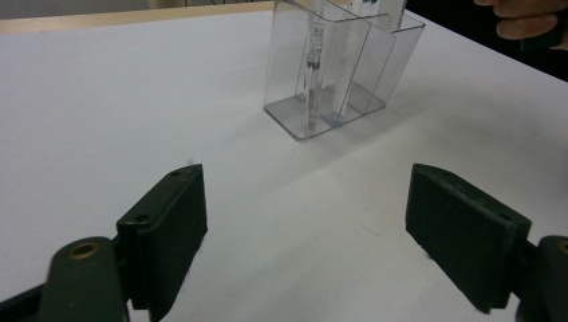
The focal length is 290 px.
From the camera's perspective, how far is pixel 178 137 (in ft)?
0.768

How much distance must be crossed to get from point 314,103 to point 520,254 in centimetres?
17.6

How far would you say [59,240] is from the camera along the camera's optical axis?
0.531 feet

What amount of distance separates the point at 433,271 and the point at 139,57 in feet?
1.100

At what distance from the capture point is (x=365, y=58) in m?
0.224

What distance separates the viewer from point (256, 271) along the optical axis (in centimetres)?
16.6

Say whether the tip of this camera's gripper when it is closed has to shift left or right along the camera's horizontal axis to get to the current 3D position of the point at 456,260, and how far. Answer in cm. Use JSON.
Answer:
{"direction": "right", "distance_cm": 3.6}

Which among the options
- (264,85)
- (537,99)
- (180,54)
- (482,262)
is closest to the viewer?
(482,262)

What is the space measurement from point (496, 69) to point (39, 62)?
1.920ft

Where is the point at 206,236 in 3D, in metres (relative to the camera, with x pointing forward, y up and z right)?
(0.177, -0.046, -0.047)

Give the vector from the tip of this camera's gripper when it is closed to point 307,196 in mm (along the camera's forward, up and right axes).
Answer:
(97, -18, 7)

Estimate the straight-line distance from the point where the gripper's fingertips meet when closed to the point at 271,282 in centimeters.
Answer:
8.0

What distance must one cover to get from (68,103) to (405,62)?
30.0 centimetres

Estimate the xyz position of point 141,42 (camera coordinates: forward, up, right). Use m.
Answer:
(0.336, 0.138, -0.166)

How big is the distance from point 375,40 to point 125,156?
0.205 meters

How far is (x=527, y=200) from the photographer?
242mm

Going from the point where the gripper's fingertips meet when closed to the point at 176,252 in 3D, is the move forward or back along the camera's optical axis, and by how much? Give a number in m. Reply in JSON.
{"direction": "back", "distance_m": 0.039}

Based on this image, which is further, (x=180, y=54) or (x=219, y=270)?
(x=180, y=54)

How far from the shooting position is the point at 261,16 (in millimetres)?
450

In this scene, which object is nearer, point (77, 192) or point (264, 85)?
point (77, 192)

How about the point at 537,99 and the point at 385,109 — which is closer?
the point at 385,109

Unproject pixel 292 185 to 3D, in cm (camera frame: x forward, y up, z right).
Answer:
(21.6, -1.8, 0.6)

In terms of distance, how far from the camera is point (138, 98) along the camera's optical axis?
0.262m

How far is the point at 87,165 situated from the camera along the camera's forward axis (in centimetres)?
20.1

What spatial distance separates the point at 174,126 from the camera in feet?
0.794

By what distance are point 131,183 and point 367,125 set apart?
0.211 metres

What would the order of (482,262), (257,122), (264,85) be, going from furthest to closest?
1. (264,85)
2. (257,122)
3. (482,262)
